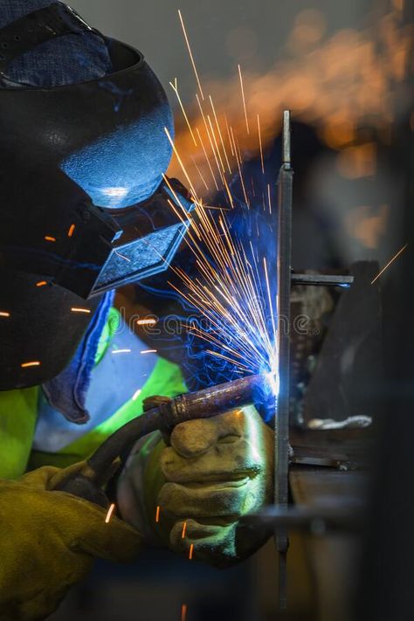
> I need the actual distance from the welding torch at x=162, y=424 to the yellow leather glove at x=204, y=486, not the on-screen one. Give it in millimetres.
73 millimetres.
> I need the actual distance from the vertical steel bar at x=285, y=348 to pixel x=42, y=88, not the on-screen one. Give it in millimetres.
340 millimetres.
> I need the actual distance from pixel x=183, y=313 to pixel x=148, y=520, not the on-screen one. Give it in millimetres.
269 millimetres.
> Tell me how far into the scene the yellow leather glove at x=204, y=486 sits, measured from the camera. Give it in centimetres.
108.8 centimetres.
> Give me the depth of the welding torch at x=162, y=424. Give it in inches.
43.1 inches.
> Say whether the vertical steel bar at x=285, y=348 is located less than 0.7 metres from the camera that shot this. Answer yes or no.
No.
